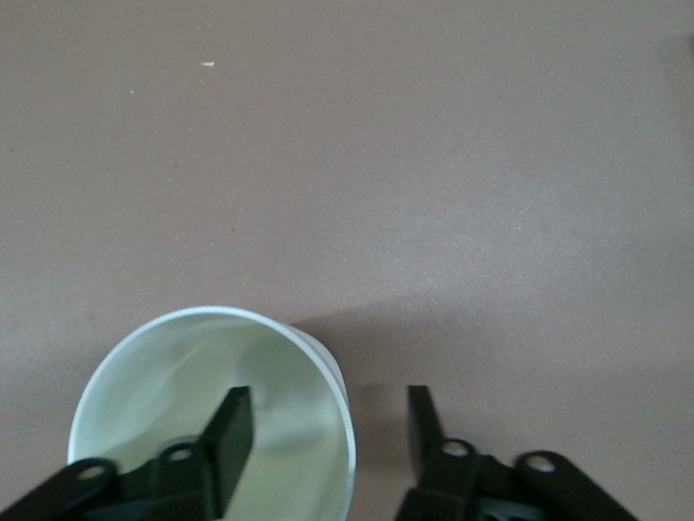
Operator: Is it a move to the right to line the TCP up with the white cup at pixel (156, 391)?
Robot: no
